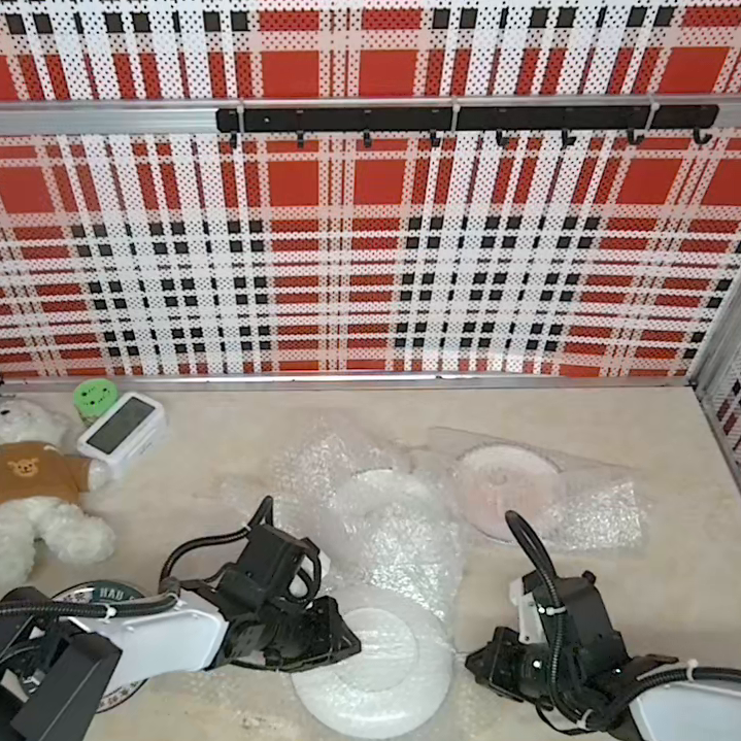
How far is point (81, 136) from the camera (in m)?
0.953
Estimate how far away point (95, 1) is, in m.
0.830
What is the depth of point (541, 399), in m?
1.247
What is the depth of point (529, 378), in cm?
128.8
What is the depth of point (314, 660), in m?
0.811
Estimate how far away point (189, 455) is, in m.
1.139
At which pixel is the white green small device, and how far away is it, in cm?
(113, 440), 110.0 cm
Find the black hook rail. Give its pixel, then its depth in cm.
(366, 125), 90.1 cm
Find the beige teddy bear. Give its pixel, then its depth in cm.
(32, 487), 102.4 cm
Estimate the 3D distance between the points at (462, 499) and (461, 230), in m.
0.386
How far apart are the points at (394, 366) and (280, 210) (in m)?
0.350
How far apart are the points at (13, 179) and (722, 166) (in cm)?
92.9
